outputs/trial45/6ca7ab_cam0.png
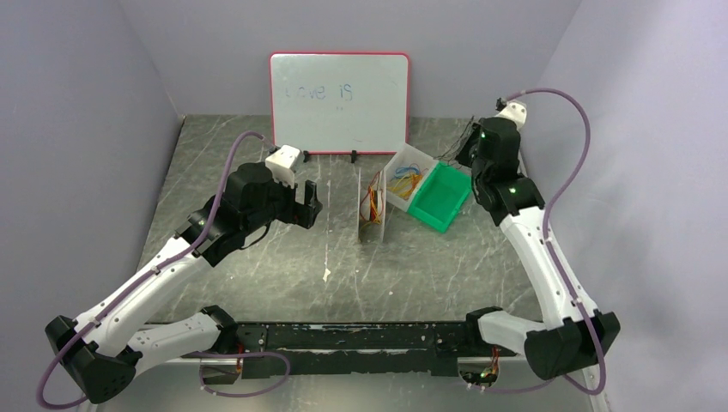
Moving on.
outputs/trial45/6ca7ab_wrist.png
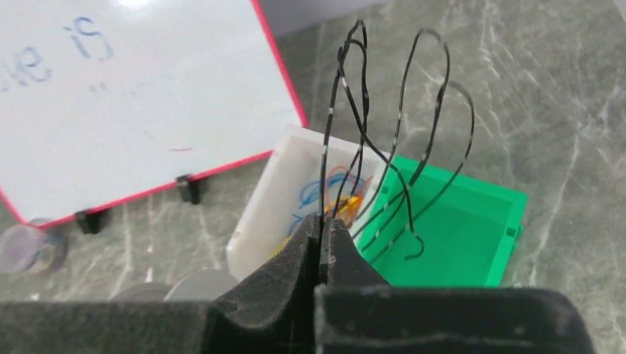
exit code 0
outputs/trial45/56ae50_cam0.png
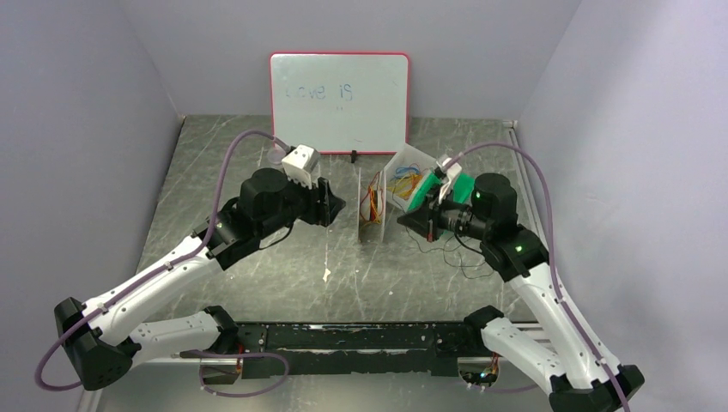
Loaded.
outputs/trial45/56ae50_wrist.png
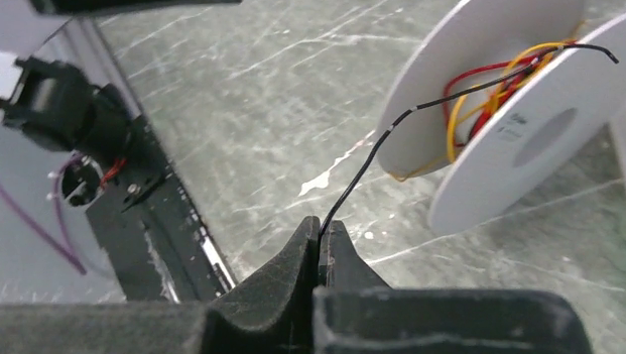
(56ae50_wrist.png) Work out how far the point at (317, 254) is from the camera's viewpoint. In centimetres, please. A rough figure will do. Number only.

11

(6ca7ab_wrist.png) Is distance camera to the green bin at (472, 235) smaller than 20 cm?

Nope.

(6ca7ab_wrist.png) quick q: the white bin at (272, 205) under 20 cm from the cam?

Nope.

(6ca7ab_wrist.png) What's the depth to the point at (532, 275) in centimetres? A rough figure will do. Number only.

40

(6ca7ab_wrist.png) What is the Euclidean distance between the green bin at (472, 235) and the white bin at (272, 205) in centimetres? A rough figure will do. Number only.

20

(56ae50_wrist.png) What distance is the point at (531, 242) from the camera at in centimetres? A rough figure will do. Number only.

36

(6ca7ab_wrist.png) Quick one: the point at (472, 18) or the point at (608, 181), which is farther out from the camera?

point at (472, 18)

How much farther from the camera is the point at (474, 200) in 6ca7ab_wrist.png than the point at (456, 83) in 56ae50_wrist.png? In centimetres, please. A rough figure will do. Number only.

10

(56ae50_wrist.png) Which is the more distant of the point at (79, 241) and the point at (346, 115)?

point at (79, 241)

